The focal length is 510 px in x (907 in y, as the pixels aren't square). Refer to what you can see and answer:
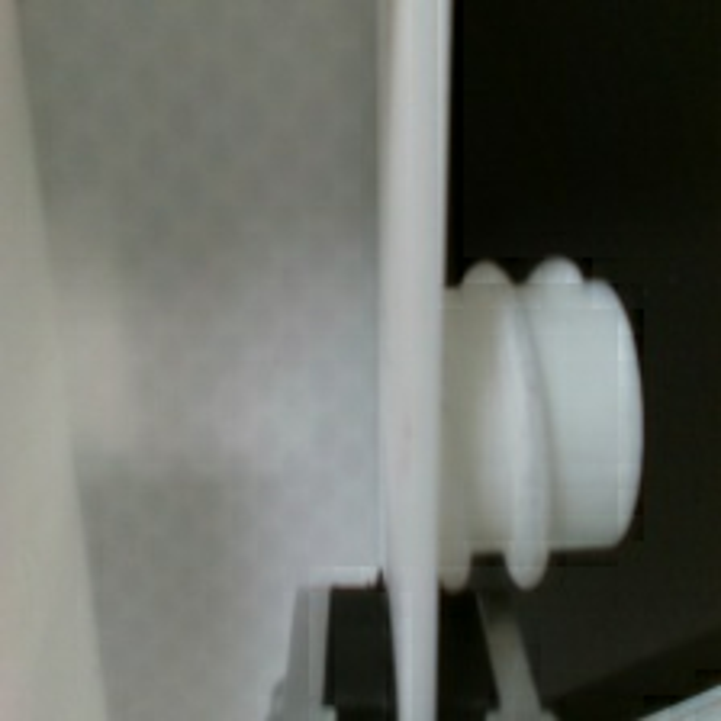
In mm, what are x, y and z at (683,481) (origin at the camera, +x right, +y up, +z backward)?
(68, -15, -109)

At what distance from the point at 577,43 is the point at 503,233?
0.89 inches

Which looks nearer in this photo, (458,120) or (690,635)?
(458,120)

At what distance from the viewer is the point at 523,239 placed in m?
0.10

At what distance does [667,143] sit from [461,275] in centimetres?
4.1

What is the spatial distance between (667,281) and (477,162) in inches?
1.61

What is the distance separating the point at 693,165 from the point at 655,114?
10 mm

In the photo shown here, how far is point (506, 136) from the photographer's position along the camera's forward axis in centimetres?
9.4

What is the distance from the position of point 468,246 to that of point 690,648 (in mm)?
75

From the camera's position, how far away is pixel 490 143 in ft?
0.31

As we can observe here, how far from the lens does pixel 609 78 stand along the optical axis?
94 millimetres

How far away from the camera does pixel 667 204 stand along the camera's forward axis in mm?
98

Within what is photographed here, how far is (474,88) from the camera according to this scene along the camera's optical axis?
0.09 m

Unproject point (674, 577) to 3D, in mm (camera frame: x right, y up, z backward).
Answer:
(68, -28, -112)

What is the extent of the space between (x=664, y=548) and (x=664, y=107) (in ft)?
0.17

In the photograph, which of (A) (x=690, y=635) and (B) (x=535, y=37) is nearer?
(B) (x=535, y=37)

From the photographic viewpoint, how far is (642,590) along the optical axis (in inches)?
4.43

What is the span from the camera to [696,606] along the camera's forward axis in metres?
0.11

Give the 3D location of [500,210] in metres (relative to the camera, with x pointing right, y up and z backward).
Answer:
(0.026, 0.015, -0.097)

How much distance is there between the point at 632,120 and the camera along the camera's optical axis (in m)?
0.10
